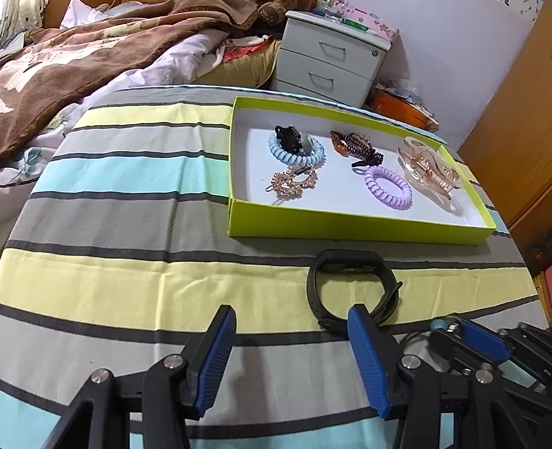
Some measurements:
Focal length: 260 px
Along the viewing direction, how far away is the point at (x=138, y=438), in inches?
3.3 inches
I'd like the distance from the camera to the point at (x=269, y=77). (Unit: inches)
37.7 inches
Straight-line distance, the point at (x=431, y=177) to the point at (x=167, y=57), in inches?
23.3 inches
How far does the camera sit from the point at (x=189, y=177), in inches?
7.8 inches
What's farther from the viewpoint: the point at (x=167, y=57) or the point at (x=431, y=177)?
The point at (x=167, y=57)
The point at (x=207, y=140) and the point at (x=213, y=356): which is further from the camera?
The point at (x=207, y=140)
